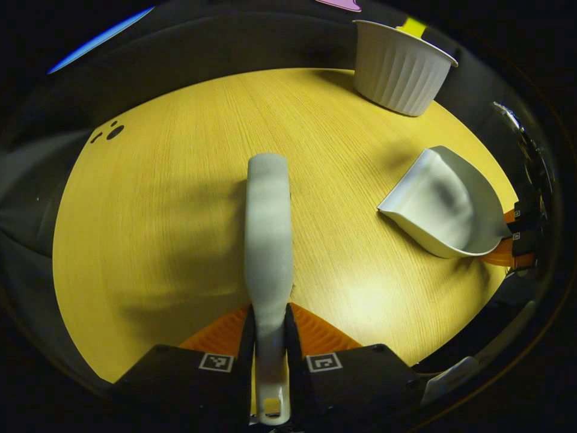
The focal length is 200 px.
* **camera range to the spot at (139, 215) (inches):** 6.6
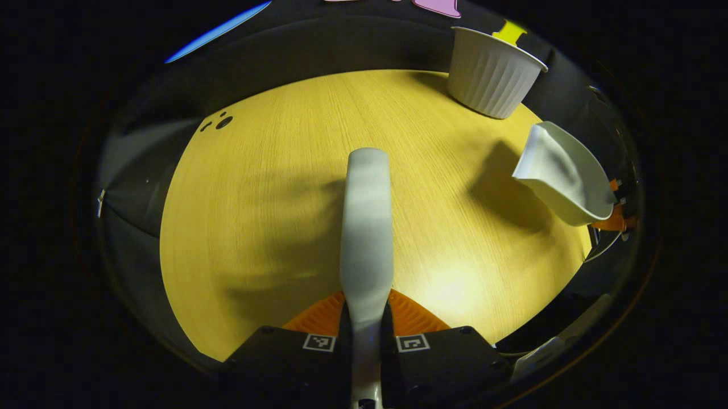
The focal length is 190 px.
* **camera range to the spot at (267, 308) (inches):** 6.3
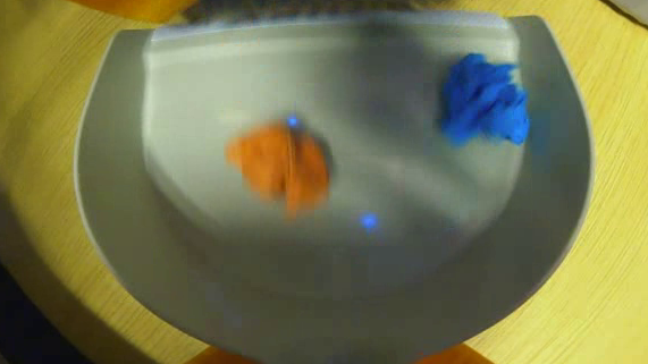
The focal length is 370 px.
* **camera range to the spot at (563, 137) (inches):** 5.1
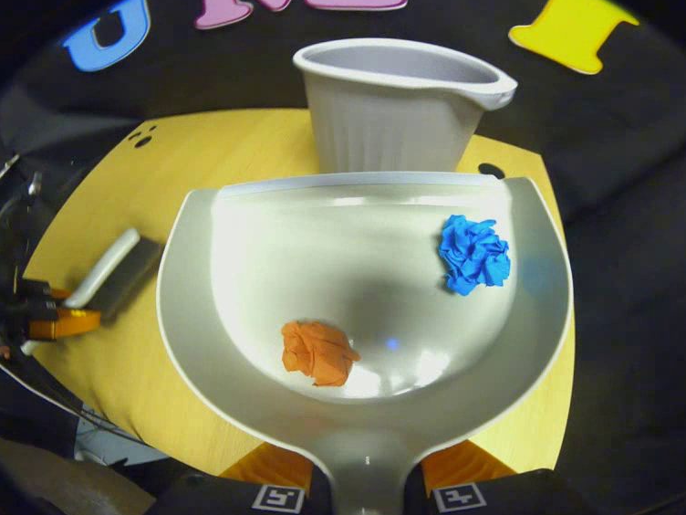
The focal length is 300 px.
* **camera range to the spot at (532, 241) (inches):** 5.7
